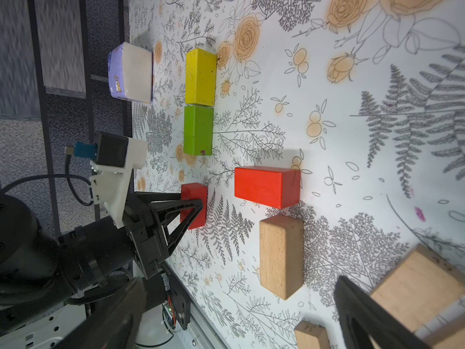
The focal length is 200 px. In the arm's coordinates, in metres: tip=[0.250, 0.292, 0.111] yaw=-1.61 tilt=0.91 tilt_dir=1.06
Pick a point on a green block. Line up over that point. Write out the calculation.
Green block: at (198, 115)
Spot straight below the gripper: (330, 234)
Error right in the picture ≈ -0.162 m
Error up in the picture ≈ 0.108 m
Picture right, in the arm's axes = (cos(yaw), sin(yaw)) = (cos(-1.61), sin(-1.61)) = (-0.039, -0.999)
Picture up, in the arm's axes = (-sin(yaw), cos(yaw)) = (0.999, -0.039)
Move = error right · picture right + error up · picture up = -0.162 · (-0.039, -0.999) + 0.108 · (0.999, -0.039) = (0.114, 0.158) m
New position = tip + move = (0.250, 0.292) + (0.114, 0.158) = (0.364, 0.450) m
Distance to move = √(0.114² + 0.158²) = 0.195 m
Lined up before moving (within 0.02 m)? 0.195 ≥ 0.02, so no
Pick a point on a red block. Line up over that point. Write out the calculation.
Red block: at (267, 185)
Spot straight below the gripper: (330, 234)
Error right in the picture ≈ -0.041 m
Error up in the picture ≈ 0.035 m
Picture right, in the arm's axes = (cos(yaw), sin(yaw)) = (cos(-1.61), sin(-1.61)) = (-0.039, -0.999)
Picture up, in the arm's axes = (-sin(yaw), cos(yaw)) = (0.999, -0.039)
Move = error right · picture right + error up · picture up = -0.041 · (-0.039, -0.999) + 0.035 · (0.999, -0.039) = (0.037, 0.040) m
New position = tip + move = (0.250, 0.292) + (0.037, 0.040) = (0.287, 0.332) m
Distance to move = √(0.037² + 0.040²) = 0.054 m
Lined up before moving (within 0.02 m)? 0.054 ≥ 0.02, so no
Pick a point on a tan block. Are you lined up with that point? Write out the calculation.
Tan block: at (281, 229)
Spot straight below the gripper: (330, 234)
Error right in the picture ≈ -0.027 m
Error up in the picture ≈ 0.003 m
Picture right, in the arm's axes = (cos(yaw), sin(yaw)) = (cos(-1.61), sin(-1.61)) = (-0.039, -0.999)
Picture up, in the arm's axes = (-sin(yaw), cos(yaw)) = (0.999, -0.039)
Move = error right · picture right + error up · picture up = -0.027 · (-0.039, -0.999) + 0.003 · (0.999, -0.039) = (0.004, 0.027) m
New position = tip + move = (0.250, 0.292) + (0.004, 0.027) = (0.254, 0.319) m
Distance to move = √(0.004² + 0.027²) = 0.027 m
Lined up (within 0.02 m)? 0.027 ≥ 0.02, so no
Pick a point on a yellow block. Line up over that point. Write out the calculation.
Yellow block: at (200, 60)
Spot straight below the gripper: (330, 234)
Error right in the picture ≈ -0.153 m
Error up in the picture ≈ 0.169 m
Picture right, in the arm's axes = (cos(yaw), sin(yaw)) = (cos(-1.61), sin(-1.61)) = (-0.039, -0.999)
Picture up, in the arm's axes = (-sin(yaw), cos(yaw)) = (0.999, -0.039)
Move = error right · picture right + error up · picture up = -0.153 · (-0.039, -0.999) + 0.169 · (0.999, -0.039) = (0.175, 0.146) m
New position = tip + move = (0.250, 0.292) + (0.175, 0.146) = (0.425, 0.438) m
Distance to move = √(0.175² + 0.146²) = 0.228 m
Lined up before moving (within 0.02 m)? 0.228 ≥ 0.02, so no
